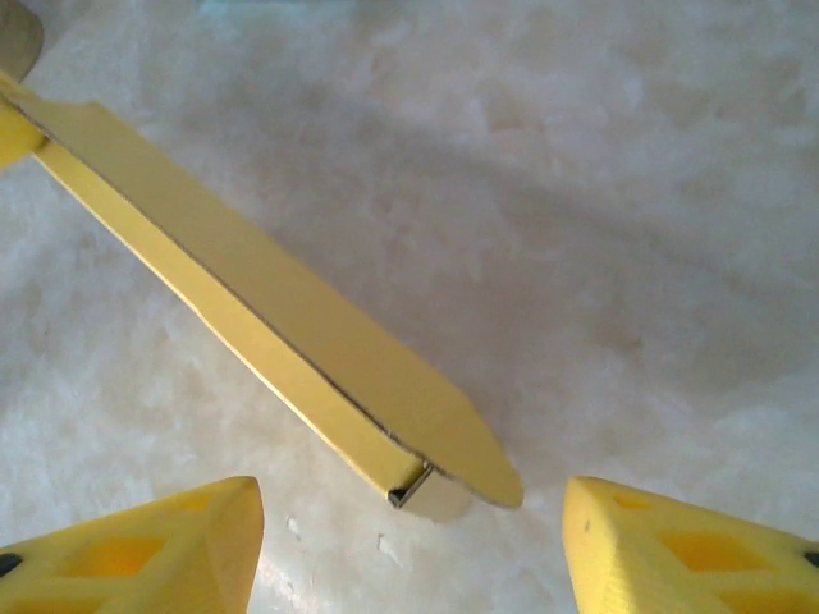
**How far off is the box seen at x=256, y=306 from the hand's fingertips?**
About 69 millimeters.

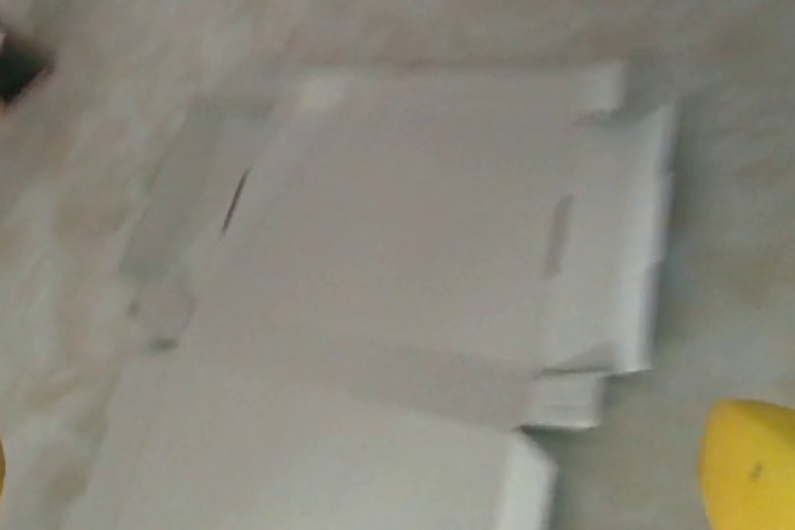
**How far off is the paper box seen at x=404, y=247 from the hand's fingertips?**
About 287 millimeters.

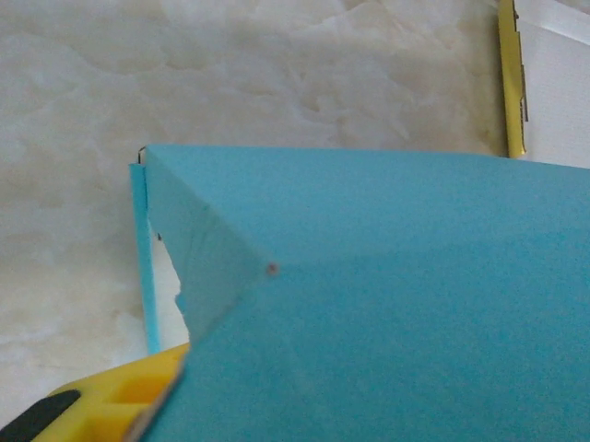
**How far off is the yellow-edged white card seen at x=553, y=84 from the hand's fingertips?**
About 373 millimeters.

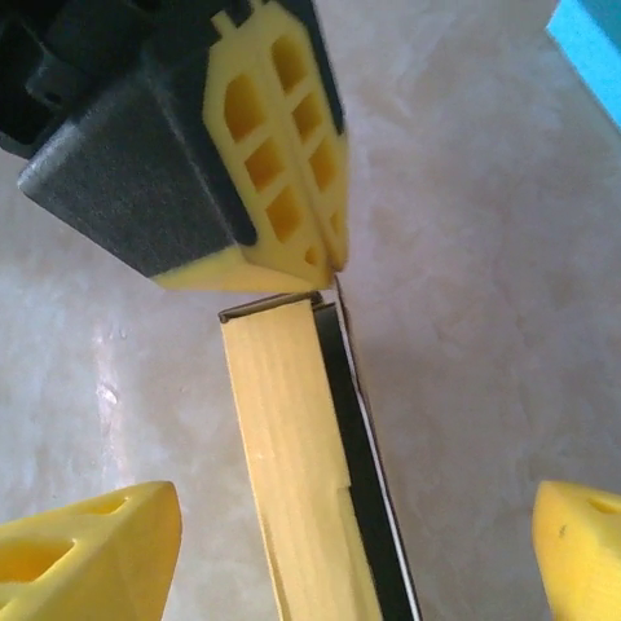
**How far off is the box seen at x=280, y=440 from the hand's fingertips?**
About 53 millimeters.

